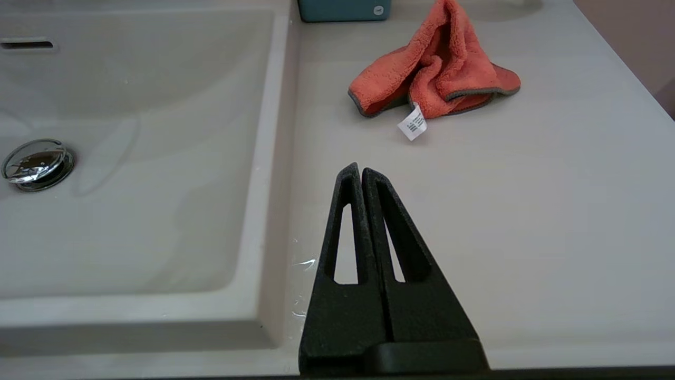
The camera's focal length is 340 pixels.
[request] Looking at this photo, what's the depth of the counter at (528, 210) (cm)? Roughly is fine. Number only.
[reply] 26
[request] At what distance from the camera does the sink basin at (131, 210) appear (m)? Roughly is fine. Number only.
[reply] 0.34
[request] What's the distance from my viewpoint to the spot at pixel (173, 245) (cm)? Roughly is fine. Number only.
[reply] 31
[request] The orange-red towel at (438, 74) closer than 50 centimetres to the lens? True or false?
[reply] true
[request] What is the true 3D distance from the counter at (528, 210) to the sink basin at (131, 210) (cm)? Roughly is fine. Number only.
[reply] 37
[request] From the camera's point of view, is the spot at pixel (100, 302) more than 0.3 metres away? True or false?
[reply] false
